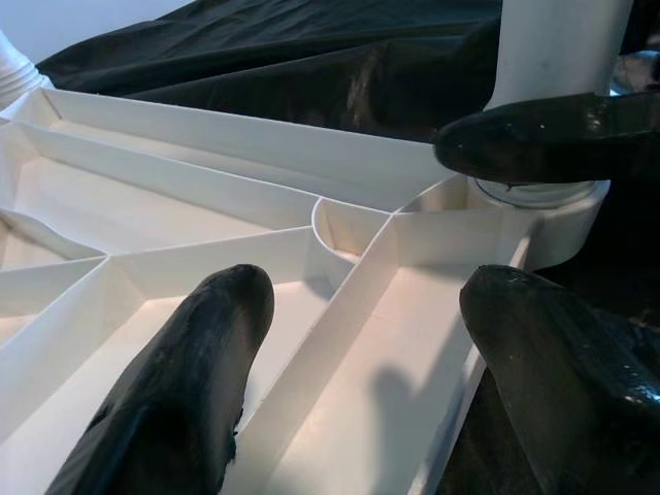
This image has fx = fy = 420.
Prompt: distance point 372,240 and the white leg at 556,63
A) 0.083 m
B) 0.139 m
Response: A

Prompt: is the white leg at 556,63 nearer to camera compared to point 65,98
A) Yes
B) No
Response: A

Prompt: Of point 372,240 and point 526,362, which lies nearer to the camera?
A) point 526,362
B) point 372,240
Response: A

